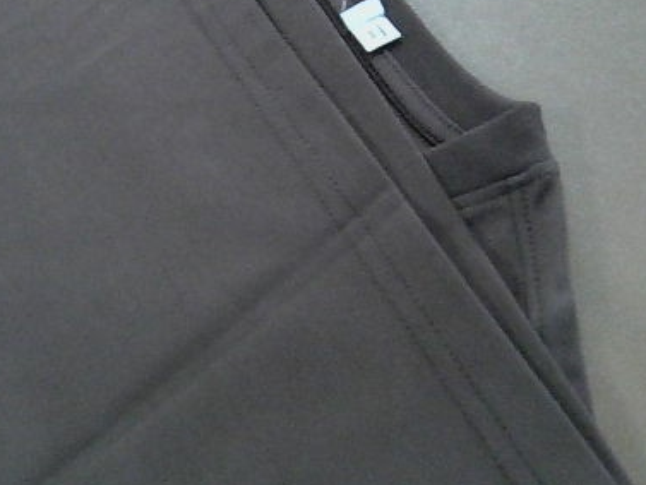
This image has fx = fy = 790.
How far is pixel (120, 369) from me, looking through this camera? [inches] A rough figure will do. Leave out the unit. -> 10
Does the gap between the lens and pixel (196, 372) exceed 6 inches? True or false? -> True
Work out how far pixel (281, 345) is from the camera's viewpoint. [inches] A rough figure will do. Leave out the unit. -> 9
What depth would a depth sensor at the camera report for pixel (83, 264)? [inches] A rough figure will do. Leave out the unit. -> 10
